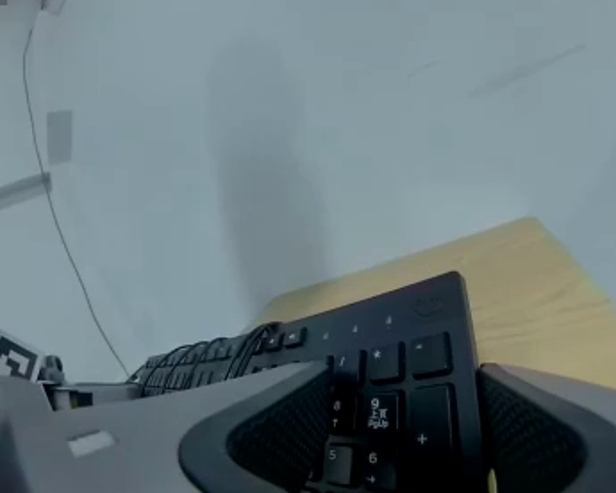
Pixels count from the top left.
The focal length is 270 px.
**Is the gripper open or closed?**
Open

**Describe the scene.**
A black keyboard with a number pad is in front of the gripper, with a dark cable lying across it. Behind it are a light wood surface and a large pale, plain area. A thin cord runs down the left side, and part of a black-and-white square marker shows at the left edge.

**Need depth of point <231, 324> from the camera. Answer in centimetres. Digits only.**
74.2

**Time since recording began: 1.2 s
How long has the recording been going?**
1.2 seconds

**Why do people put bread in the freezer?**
Freezing bread keeps it from going mouldy, so it lasts longer.

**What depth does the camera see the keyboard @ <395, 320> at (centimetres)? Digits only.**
11.4

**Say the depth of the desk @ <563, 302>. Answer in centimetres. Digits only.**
17.1

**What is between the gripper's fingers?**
Part of a black keyboard, its number pad end, is between the fingers, though a firm grip isn't clear.

